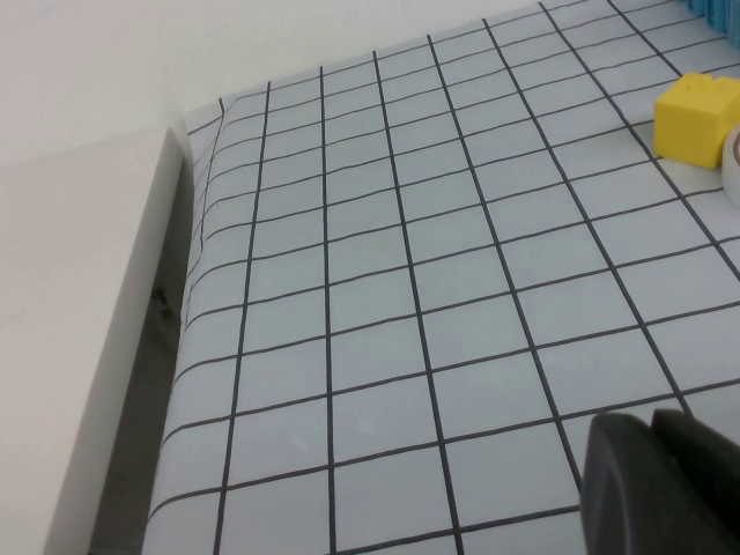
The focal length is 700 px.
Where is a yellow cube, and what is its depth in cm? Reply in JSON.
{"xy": [696, 116], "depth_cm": 36.0}
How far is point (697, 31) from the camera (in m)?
0.490
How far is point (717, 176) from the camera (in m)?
0.368
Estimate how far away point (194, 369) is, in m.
0.362
